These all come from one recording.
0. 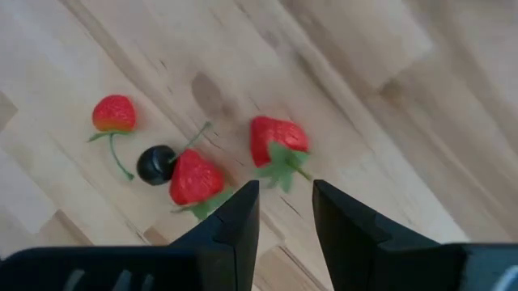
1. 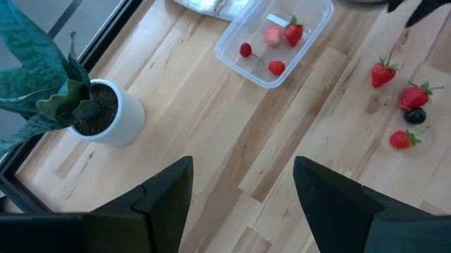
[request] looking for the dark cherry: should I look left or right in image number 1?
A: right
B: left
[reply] A
